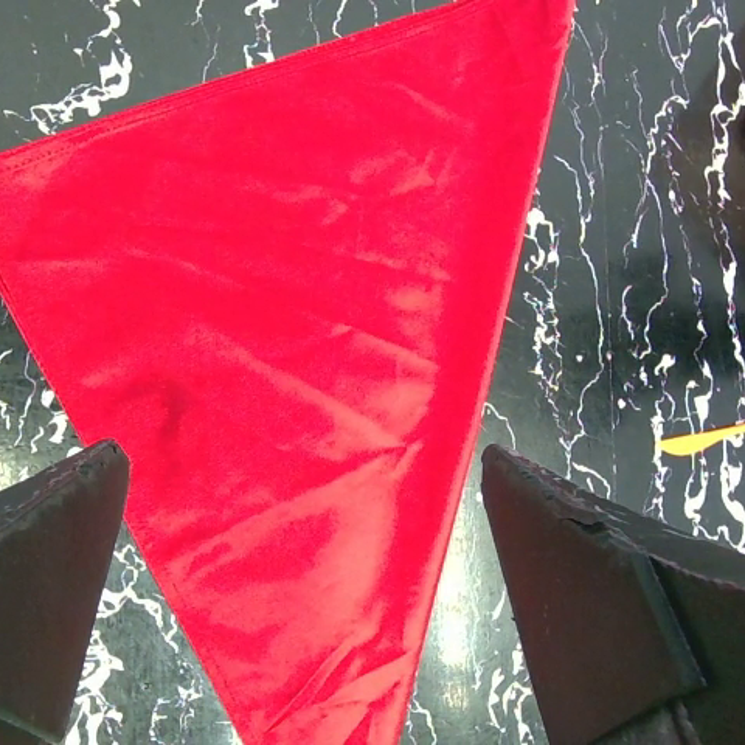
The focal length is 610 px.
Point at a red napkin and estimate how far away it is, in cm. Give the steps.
Location: (253, 270)
Edges: (252, 70), (431, 608)
Apparent size = √((431 − 252)² + (608 − 70)²) = 567 px
True size ≈ 34.5 cm
Distance from the camera = focal length × true size / apparent size = 610 × 34.5 / 567 = 37.1 cm
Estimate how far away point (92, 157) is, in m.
0.327
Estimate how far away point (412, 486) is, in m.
0.375
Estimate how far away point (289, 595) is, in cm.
34.7
